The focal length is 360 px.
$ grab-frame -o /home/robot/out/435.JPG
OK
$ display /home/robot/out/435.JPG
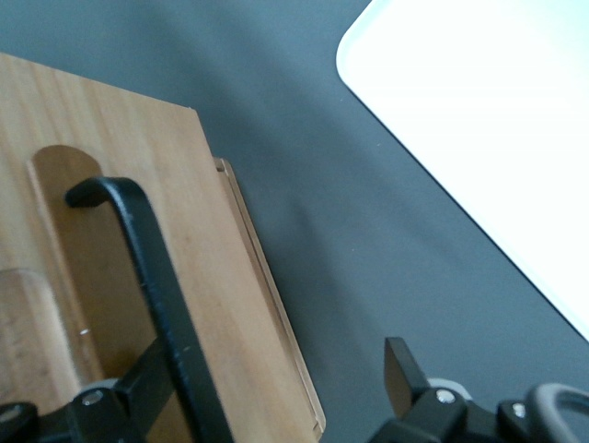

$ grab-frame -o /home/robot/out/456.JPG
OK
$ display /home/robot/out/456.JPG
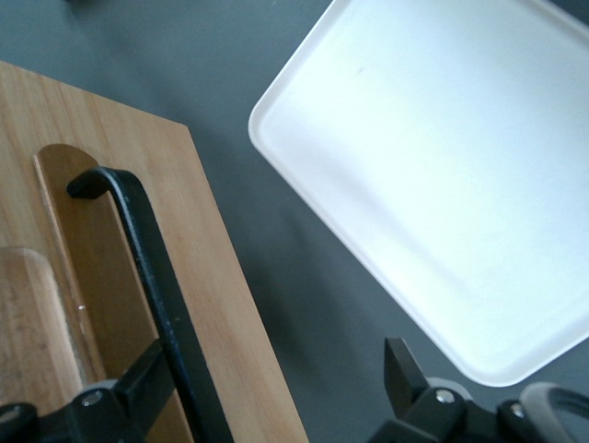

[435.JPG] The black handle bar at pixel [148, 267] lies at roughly 11.8 cm from the camera.
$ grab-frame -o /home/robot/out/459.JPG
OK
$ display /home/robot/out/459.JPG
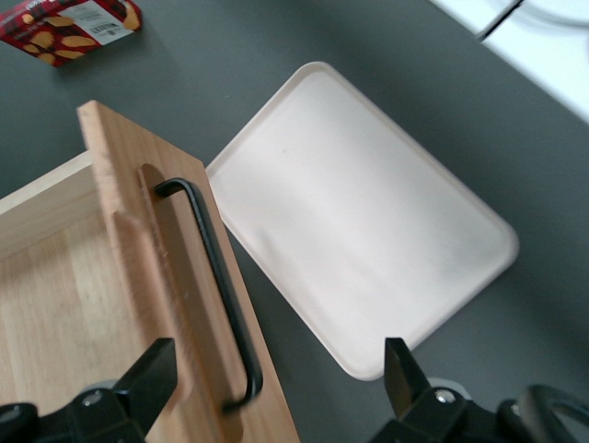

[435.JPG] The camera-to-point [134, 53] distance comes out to 48.7 cm.
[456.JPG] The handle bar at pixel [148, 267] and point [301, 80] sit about 31.9 cm from each other.
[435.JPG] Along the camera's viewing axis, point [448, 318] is 35.0 cm out.
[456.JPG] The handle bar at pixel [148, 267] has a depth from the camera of 13.3 cm.
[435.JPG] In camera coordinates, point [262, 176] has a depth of 42.6 cm.
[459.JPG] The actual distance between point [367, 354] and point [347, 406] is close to 7.4 cm.
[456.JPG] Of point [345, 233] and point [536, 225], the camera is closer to point [536, 225].
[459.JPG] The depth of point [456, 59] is 47.2 cm.
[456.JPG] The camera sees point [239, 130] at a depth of 43.6 cm.
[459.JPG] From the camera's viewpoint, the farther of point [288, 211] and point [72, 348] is point [288, 211].
